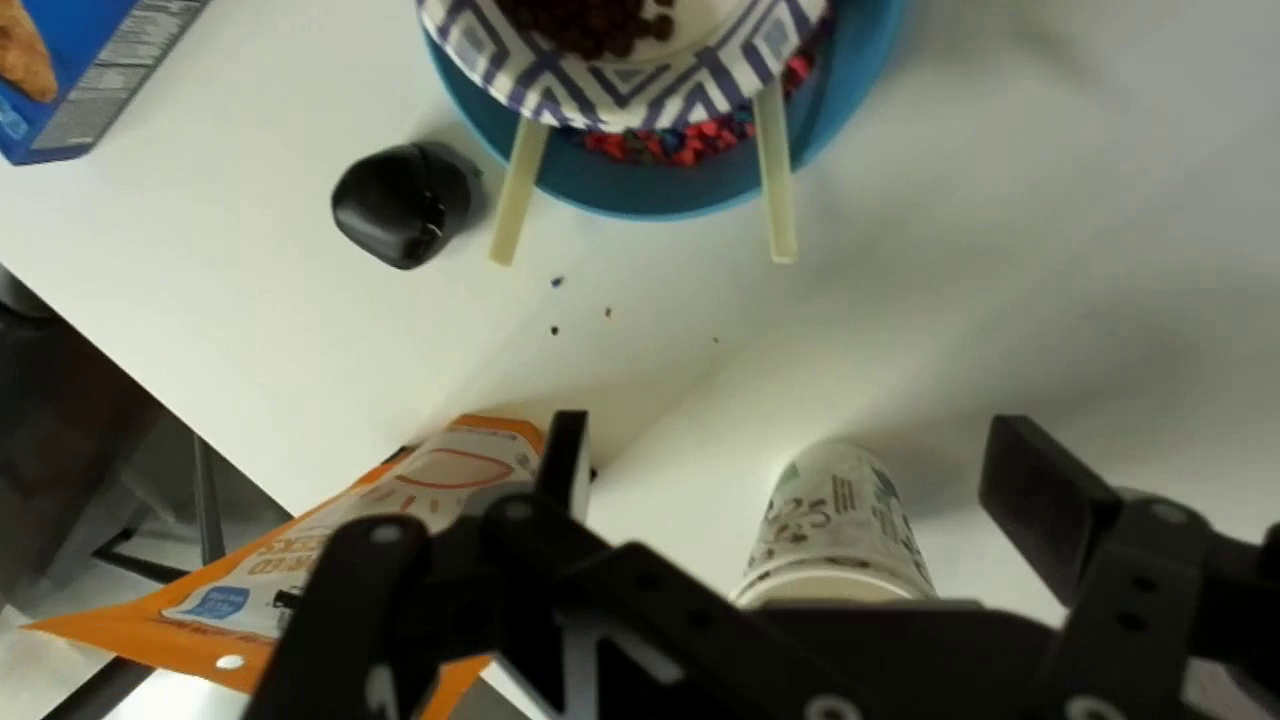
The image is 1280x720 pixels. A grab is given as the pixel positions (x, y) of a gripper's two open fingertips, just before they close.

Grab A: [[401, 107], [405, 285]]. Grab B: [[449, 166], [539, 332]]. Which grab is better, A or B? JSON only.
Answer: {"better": "A", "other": "finger_hits_object"}

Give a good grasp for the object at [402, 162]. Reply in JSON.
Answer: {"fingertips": [[382, 126], [448, 276]]}

